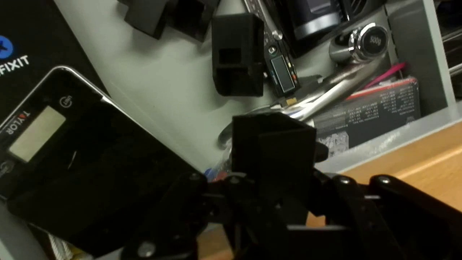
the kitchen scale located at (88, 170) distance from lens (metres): 0.28
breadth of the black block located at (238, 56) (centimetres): 5
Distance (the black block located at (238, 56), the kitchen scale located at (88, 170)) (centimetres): 19
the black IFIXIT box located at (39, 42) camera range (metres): 0.26
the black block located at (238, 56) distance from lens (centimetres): 27
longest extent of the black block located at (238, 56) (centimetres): 8
